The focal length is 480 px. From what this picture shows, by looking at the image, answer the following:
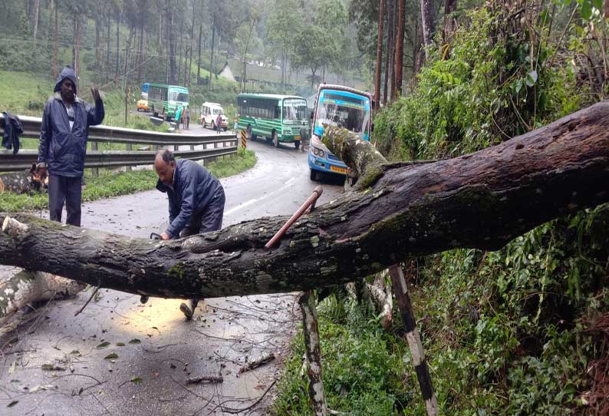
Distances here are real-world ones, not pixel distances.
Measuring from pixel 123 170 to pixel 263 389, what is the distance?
945 centimetres

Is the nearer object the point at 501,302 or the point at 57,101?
the point at 501,302

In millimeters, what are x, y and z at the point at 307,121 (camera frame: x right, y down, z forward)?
(182, -5861, 32469)

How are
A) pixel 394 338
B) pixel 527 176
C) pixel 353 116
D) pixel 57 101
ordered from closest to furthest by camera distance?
pixel 527 176 < pixel 394 338 < pixel 57 101 < pixel 353 116

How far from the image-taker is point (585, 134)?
82.0 inches

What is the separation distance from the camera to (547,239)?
3146mm

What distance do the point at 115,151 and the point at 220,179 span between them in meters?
4.81

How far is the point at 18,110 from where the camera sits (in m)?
28.6

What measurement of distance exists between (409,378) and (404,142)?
15.7ft

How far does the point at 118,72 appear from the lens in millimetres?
57750

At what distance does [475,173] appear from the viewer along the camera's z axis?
88.0 inches

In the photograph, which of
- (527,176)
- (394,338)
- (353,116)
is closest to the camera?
(527,176)

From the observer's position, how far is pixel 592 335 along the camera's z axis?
2578 millimetres

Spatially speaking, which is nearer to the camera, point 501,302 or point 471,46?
point 501,302

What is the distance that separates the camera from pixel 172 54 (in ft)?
220

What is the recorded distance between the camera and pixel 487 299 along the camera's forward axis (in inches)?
139

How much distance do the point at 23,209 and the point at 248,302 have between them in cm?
423

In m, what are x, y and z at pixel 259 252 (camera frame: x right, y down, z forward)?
(-0.27, 0.26, 2.87)

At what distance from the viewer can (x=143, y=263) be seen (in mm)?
3449

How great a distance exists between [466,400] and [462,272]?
125 centimetres

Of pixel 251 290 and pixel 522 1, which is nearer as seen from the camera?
pixel 251 290

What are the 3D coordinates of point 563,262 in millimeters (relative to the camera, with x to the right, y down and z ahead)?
(1594, 333, 2943)

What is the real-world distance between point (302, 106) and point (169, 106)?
1541 cm
